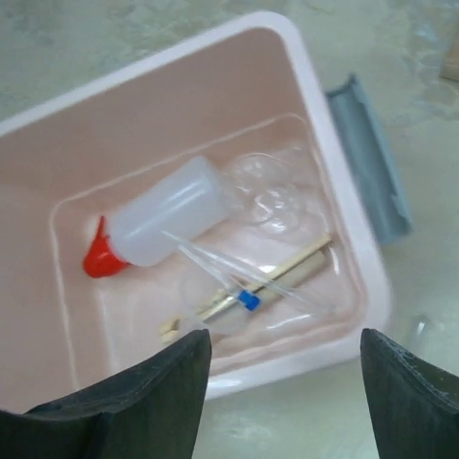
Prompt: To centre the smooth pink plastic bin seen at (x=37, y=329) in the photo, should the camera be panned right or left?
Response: Left

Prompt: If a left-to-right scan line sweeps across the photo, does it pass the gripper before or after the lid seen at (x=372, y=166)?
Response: Before

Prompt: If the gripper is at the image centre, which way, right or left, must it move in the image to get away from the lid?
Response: Left

